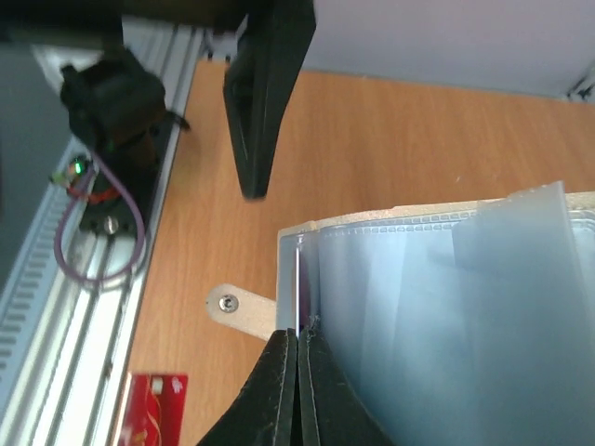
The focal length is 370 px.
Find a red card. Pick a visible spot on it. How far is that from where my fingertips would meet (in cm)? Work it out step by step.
Where the fingertips would meet: at (297, 349), depth: about 9.5 cm
Red card: at (153, 409), depth: about 32.6 cm
Forward = object depth - fingertip depth = 32.6 - 9.5 = 23.1 cm
Right of the fingertips: about -12.7 cm
Down from the fingertips: about 13.6 cm
Straight-line distance = sqrt(forward^2 + right^2 + down^2) = sqrt(23.1^2 + (-12.7)^2 + 13.6^2) = 29.7 cm
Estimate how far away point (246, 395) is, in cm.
6.2
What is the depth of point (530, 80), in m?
0.699
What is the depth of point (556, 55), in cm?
65.2
